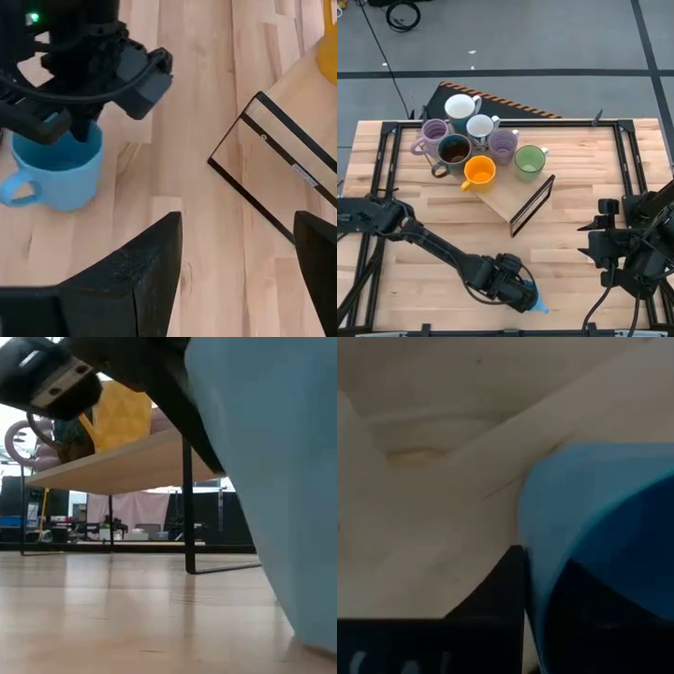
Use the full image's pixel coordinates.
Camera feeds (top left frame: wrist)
Moving straight along its axis, the tool tip reaches the level of the blue coffee mug at (x=56, y=173) after 17.2 cm.
The horizontal offset in the image from the tool tip to the blue coffee mug at (x=56, y=173) is 16.0 cm to the left.
